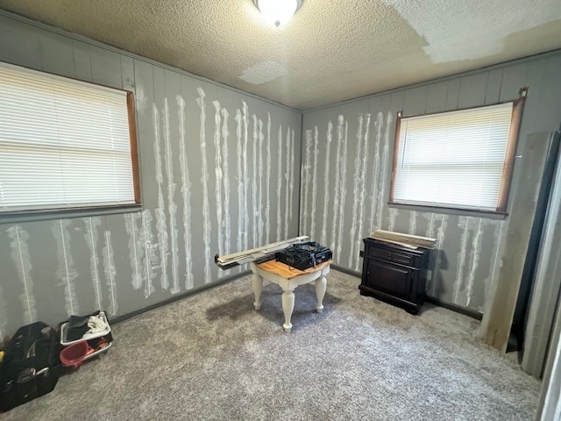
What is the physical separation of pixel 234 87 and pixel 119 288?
254 cm

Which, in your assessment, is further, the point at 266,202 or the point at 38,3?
the point at 266,202

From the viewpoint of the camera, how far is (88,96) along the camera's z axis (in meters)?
1.83

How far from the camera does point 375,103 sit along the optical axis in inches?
112

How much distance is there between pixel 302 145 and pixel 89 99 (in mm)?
2695

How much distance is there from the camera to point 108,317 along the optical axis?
2.10m

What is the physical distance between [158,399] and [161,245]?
136 centimetres

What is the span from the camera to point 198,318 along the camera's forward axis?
2.22 metres

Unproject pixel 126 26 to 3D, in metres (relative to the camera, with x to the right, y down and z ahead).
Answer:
(-1.14, -1.36, 1.63)

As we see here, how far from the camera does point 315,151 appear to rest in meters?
3.54

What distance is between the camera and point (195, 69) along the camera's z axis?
7.46 ft

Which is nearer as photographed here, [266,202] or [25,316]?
[25,316]

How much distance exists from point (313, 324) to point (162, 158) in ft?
7.42

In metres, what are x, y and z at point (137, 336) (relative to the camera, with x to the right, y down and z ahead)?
(-1.28, 1.12, 1.96)

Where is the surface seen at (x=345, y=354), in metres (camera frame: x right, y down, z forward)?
(0.53, 1.17, 1.79)

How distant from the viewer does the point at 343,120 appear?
317 centimetres

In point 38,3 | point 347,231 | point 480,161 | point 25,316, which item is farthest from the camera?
point 347,231

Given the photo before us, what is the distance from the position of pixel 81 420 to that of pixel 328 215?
10.3 ft

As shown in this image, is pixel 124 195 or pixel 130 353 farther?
pixel 124 195

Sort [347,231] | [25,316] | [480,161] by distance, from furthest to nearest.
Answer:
[347,231]
[480,161]
[25,316]

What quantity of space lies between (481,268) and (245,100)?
3300 millimetres

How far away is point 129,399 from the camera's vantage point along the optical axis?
4.62 feet

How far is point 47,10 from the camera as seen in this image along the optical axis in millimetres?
1478
